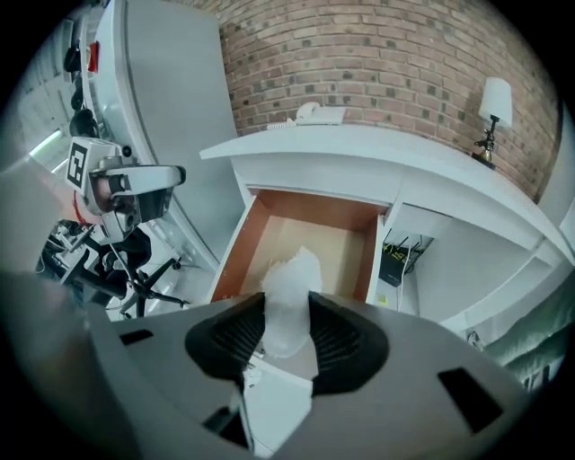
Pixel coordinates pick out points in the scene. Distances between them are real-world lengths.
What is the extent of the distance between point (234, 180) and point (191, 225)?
0.363 m

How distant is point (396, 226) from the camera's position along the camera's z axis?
2.099ft

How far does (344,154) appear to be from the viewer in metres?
0.125

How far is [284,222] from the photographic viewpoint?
393 mm

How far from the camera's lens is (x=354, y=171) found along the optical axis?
180 mm

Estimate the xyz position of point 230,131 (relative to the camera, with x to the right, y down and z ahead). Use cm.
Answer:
(-31.5, -54.0, 62.9)

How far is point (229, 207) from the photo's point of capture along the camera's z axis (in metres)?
0.780

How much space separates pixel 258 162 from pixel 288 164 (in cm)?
6.1

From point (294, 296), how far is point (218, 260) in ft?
2.645

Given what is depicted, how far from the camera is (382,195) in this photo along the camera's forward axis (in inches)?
7.36

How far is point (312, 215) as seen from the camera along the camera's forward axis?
328 mm

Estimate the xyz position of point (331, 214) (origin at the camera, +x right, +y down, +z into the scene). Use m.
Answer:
(0.100, -0.032, 0.293)

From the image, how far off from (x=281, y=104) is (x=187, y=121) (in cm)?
45.5

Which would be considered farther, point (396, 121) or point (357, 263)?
point (396, 121)

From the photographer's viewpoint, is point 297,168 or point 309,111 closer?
point 297,168

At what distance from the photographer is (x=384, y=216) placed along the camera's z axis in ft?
0.724

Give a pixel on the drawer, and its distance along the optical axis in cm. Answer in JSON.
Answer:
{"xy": [240, 242], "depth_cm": 30.9}

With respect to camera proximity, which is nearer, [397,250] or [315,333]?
[315,333]
